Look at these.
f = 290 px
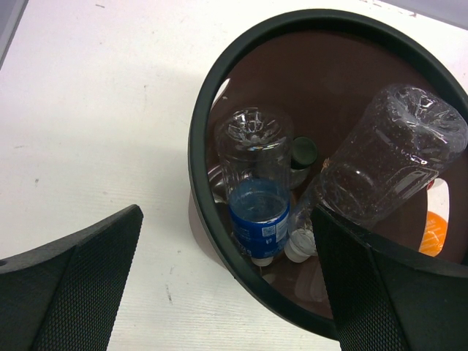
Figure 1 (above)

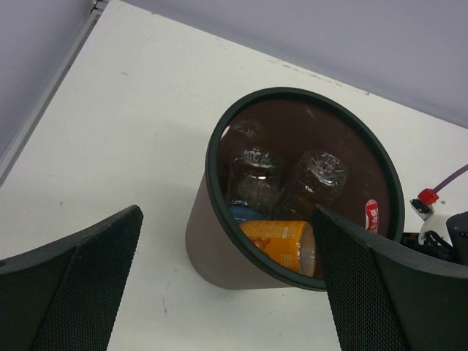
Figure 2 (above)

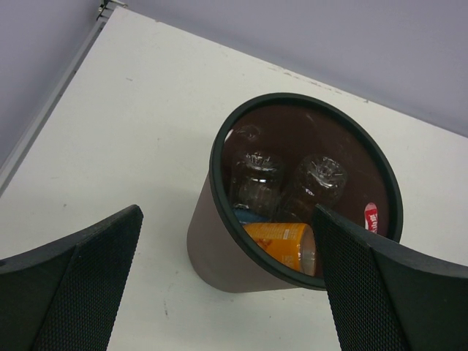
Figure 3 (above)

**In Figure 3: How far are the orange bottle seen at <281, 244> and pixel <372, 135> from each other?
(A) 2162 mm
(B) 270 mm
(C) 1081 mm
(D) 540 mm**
D

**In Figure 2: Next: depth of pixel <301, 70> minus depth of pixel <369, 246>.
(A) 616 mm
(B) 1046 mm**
A

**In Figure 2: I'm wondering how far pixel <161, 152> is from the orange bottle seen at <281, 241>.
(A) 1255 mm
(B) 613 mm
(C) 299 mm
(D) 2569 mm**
C

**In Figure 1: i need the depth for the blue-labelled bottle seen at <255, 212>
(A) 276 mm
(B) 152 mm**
A

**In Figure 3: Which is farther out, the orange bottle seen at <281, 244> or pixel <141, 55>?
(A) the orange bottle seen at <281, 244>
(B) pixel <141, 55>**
B

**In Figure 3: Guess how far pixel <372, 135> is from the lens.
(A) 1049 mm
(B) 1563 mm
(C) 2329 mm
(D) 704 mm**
D

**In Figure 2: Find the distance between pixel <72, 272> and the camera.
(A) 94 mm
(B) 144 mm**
A

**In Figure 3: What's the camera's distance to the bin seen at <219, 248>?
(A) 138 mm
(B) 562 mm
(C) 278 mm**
C

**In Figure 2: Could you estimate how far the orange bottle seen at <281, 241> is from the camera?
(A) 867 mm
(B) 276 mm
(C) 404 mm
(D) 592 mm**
B

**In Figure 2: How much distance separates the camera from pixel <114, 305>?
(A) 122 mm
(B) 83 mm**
A

